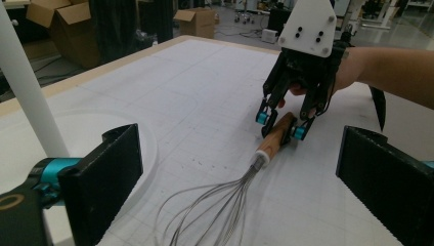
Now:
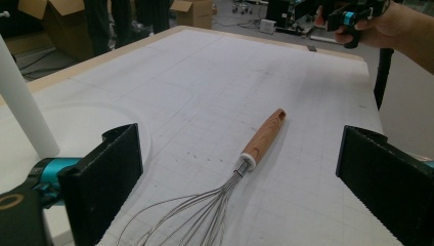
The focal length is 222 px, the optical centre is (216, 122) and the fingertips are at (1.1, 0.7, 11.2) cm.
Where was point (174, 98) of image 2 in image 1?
[179, 106]
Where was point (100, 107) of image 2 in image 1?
[108, 114]
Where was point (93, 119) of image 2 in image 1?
[101, 126]
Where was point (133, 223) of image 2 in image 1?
[141, 228]
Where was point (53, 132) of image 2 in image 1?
[63, 138]
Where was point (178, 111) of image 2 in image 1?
[183, 118]
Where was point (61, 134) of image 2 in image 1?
[71, 140]
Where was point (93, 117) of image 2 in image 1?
[101, 124]
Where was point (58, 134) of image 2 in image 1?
[68, 140]
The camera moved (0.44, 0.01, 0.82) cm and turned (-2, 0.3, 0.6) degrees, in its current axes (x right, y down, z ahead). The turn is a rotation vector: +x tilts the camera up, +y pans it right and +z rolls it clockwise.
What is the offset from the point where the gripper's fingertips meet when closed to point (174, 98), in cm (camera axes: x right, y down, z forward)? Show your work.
In image 1: (179, 106)
Lens distortion: small
Without the rotation = (179, 106) rotated by (2, -0.3, -0.6) degrees = (177, 99)
Parallax in x = 177 - 174 = 3 px, too small to triangulate
Depth by eye ≈ 35.4 cm
Right of the camera ≈ -6.6 cm
Down from the camera ≈ -3.7 cm
Offset = (right, down, depth) - fingertips = (-6.6, -3.7, 35.4) - (1.1, 0.7, 11.2) = (-7.7, -4.4, 24.2) cm
Would closing now pinch that exact spot? no
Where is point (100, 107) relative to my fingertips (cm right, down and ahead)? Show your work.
In image 1: (108, 114)
Lens distortion: small
Without the rotation = (108, 114) rotated by (2, -0.3, -0.6) degrees = (106, 107)
Parallax in x = 106 - 100 = 6 px, too small to triangulate
Depth by eye ≈ 30.4 cm
Right of the camera = (x - centre x) × depth / focal length = (100 - 216) × 30.4 / 222 = -15.9 cm
Down from the camera = (y - centre y) × depth / focal length = (107 - 122) × 30.4 / 222 = -2.1 cm
Offset = (right, down, depth) - fingertips = (-15.9, -2.1, 30.4) - (1.1, 0.7, 11.2) = (-17.0, -2.8, 19.2) cm
Would closing now pinch that exact spot? no
